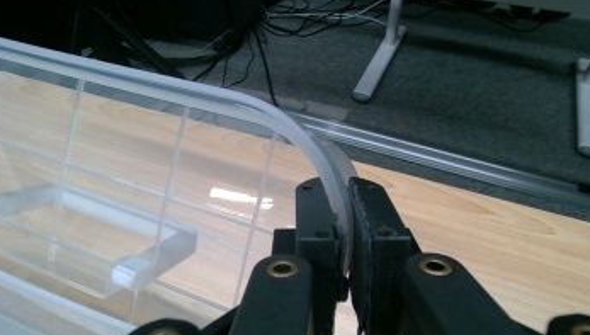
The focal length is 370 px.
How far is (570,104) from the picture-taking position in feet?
4.44

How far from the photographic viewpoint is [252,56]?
163.1 centimetres

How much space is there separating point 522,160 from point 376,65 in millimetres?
654

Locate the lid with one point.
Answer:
(143, 174)

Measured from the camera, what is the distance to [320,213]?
9.0 centimetres

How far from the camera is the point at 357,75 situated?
1523 millimetres

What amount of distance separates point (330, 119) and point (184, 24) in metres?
0.74

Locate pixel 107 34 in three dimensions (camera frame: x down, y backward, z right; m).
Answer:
(-0.491, -1.405, -0.693)

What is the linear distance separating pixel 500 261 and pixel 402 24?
1657 mm

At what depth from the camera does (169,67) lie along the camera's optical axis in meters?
1.45

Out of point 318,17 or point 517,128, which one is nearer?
point 517,128

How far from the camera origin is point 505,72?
4.887 ft

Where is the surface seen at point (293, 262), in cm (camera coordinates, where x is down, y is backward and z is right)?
(1.9, -7.2, 0.0)

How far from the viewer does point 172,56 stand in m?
1.59

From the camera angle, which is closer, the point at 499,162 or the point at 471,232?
the point at 471,232

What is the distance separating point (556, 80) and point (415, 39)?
59.0cm

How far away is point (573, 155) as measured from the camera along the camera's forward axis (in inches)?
47.34

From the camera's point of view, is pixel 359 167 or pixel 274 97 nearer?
pixel 359 167
